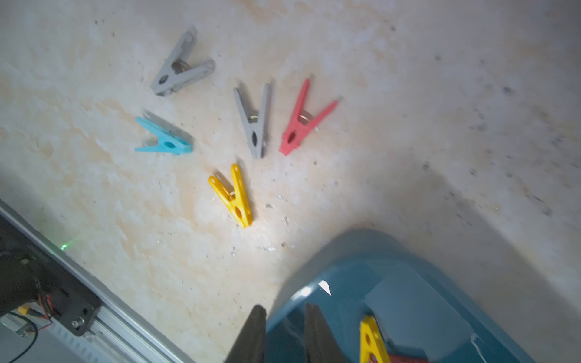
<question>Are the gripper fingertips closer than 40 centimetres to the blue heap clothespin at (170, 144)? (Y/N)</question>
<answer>Y.</answer>
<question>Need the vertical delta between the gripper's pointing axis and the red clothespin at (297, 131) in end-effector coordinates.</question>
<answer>Up 5.4 centimetres.</answer>
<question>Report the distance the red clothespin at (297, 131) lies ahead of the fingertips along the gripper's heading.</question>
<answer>~10.6 centimetres.</answer>
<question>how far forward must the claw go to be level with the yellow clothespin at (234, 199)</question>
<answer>~10.3 centimetres.</answer>
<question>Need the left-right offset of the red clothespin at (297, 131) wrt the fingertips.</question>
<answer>Right 0.7 centimetres.</answer>
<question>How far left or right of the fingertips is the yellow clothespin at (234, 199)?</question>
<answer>Left 5.0 centimetres.</answer>
